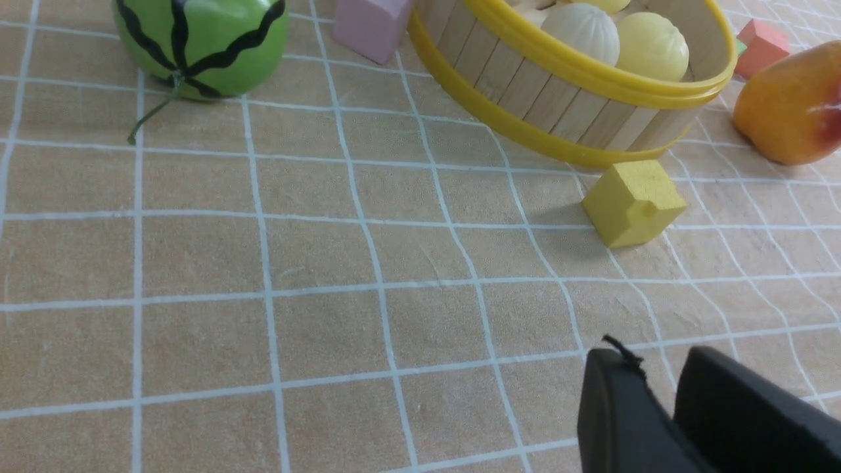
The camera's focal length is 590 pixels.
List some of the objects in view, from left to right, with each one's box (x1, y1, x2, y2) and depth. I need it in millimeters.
- green striped watermelon: [112, 0, 288, 145]; 256 mm
- pink cube: [333, 0, 415, 64]; 353 mm
- yellow-rimmed wooden basket: [409, 0, 737, 168]; 344 mm
- yellow cube: [582, 160, 687, 248]; 325 mm
- orange yellow fruit: [733, 40, 841, 166]; 425 mm
- red cube: [735, 19, 790, 79]; 509 mm

